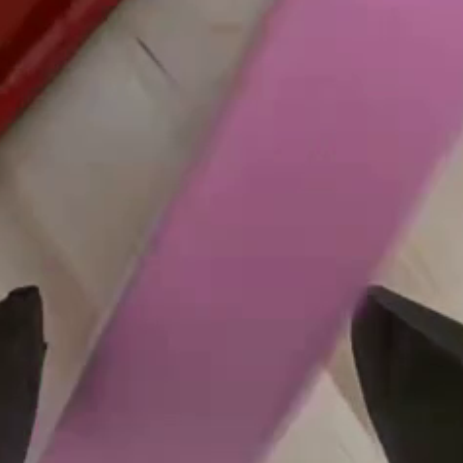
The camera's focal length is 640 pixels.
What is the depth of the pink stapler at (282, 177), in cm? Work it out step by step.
Actual size: about 3.1 cm
Edge pixels: (212, 139), (396, 240)
Size in pixels = sqrt((396 - 212)^2 + (240 - 139)^2) = 210 px
Distance = focal length * actual size / size in pixels = 640 * 3.1 / 210 = 9.4 cm
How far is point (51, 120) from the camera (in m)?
0.161
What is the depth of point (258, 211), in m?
0.096
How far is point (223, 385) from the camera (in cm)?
10.3
